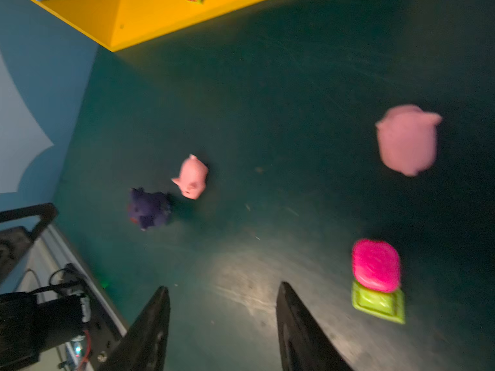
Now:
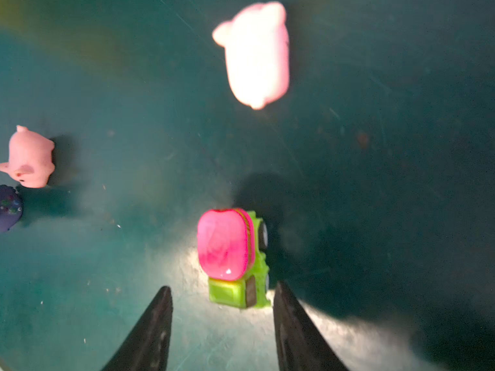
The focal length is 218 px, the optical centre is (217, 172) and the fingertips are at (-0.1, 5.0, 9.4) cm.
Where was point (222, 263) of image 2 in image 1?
[379, 278]
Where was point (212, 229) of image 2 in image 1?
[370, 252]
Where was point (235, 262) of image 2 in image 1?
[391, 280]
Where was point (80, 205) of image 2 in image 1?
[220, 216]
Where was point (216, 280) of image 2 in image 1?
[369, 290]
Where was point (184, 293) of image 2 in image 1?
[321, 297]
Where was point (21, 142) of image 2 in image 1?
[193, 166]
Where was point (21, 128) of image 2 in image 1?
[193, 156]
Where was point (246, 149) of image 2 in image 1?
[384, 201]
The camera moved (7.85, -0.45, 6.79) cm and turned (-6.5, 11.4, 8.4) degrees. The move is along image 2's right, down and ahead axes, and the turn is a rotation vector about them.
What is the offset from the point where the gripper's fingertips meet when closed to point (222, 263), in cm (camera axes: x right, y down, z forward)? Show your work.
In image 1: (379, 278)
Lens distortion: small
Without the rotation = (379, 278) rotated by (6.5, -11.4, -8.4) degrees = (325, 221)
Shift in x = 325 − 222 = 103 px
Pixels from centre = 325 − 217 = 108 px
Depth = (focal length × move right − pixels from centre × move ahead) / shift = (218 × 7.85 − 108 × 6.79) / 103 = (1711.3 − 733.32) / 103 = 977.98 / 103 = 9.5 cm
Right of the camera ≈ 0.2 cm
Down from the camera ≈ 3.7 cm
From the fingertips = (right, down, depth) − fingertips = (0.2, 3.7, 9.5) − (-0.1, 5.0, 9.4) = (0.3, -1.3, 0.1) cm
Would the fingertips close on that exact spot? maybe
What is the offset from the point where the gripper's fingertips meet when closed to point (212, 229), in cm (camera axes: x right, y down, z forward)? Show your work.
In image 1: (370, 252)
Lens distortion: small
Without the rotation = (370, 252) rotated by (6.5, -11.4, -8.4) degrees = (316, 201)
Shift in x = 316 − 212 = 104 px
Pixels from centre = 316 − 217 = 99 px
Depth = (focal length × move right − pixels from centre × move ahead) / shift = (218 × 7.85 − 99 × 6.79) / 104 = (1711.3 − 672.21) / 104 = 1039.09 / 104 = 10.0 cm
Right of the camera ≈ -0.2 cm
Down from the camera ≈ 2.4 cm
From the fingertips = (right, down, depth) − fingertips = (-0.2, 2.4, 10.0) − (-0.1, 5.0, 9.4) = (-0.1, -2.6, 0.6) cm
Would the fingertips close on that exact spot? no
